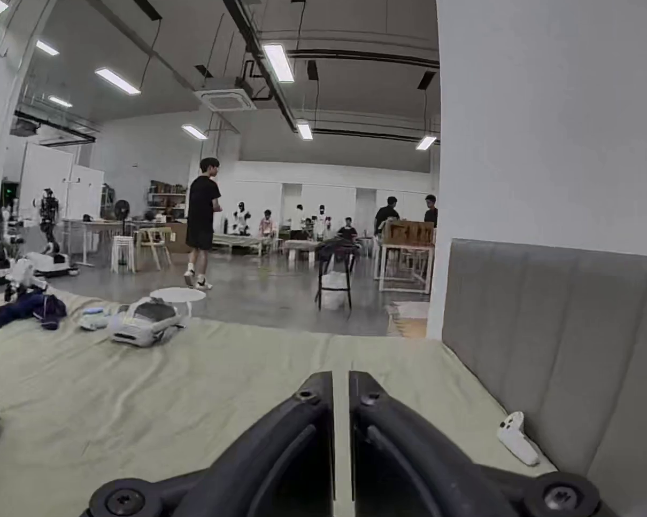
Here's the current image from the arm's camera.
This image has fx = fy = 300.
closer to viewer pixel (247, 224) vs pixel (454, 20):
Pixel (454, 20).
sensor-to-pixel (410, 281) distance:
5.05 m.
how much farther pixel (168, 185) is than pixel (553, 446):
7.08 m.
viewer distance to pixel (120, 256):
4.17 m.
